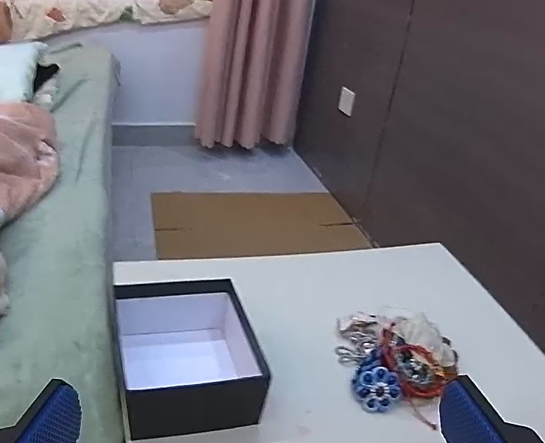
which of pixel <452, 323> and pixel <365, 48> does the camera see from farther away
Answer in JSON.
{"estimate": "pixel <365, 48>"}
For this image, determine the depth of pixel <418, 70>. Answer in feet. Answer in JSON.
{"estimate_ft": 4.0}
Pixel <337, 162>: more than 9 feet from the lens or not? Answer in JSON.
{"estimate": false}
